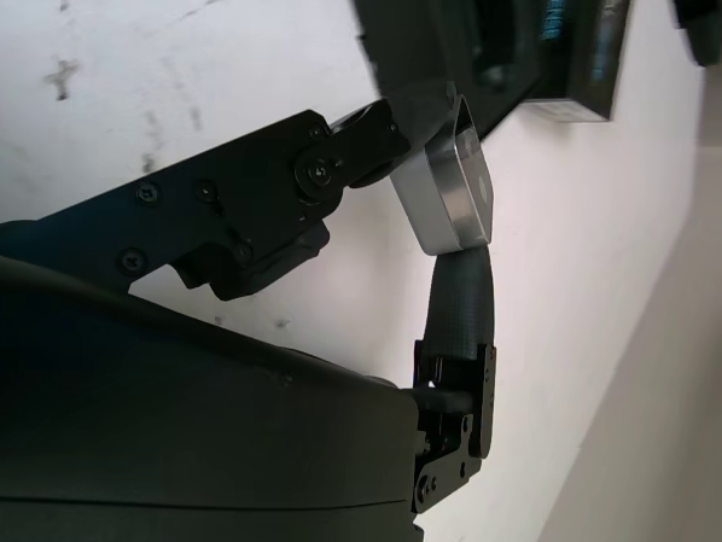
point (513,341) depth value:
379 mm
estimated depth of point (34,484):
47 mm
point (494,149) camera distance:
301 mm
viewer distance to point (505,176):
317 mm
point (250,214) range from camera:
84 mm
